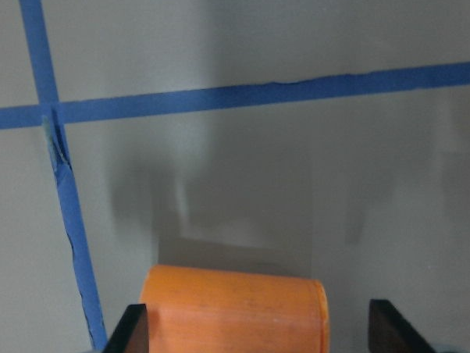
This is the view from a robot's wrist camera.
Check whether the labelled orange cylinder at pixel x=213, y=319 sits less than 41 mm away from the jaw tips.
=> yes
